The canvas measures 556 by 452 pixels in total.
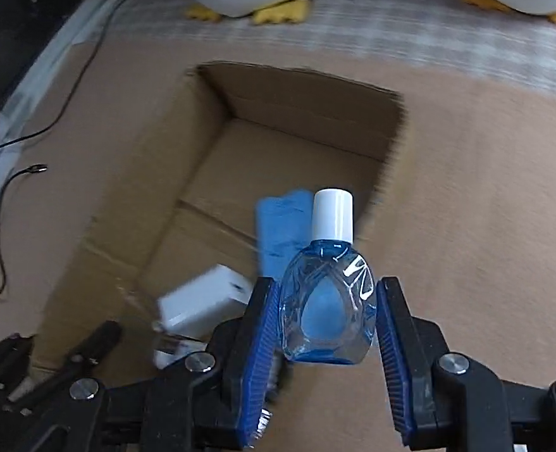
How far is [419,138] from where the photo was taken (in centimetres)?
23.9

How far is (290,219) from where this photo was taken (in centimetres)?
24.1

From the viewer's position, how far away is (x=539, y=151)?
0.20 m

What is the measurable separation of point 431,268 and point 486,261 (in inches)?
1.26

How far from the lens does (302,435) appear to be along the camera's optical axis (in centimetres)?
20.4

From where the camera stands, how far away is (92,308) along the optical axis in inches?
10.37

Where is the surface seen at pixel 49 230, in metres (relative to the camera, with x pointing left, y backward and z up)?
(0.247, -0.369, -0.011)

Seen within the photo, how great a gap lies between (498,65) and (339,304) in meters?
0.23

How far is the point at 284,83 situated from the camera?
23.0cm

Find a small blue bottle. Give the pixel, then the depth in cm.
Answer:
(327, 300), 11.4 cm

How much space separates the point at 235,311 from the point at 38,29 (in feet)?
1.99

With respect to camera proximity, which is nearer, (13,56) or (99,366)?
(99,366)

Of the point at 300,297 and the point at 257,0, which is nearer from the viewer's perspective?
the point at 300,297

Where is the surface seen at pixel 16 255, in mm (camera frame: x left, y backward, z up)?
(311, -386, -42)

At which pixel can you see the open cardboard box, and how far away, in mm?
(299,94), 232 mm

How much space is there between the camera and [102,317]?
0.27m

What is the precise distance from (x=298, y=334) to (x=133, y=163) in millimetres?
191

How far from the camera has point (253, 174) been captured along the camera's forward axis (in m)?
0.28

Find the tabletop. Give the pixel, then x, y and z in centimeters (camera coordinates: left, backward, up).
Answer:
[546,204], at (-15.7, -19.0, 0.9)

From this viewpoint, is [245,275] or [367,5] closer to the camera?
[245,275]
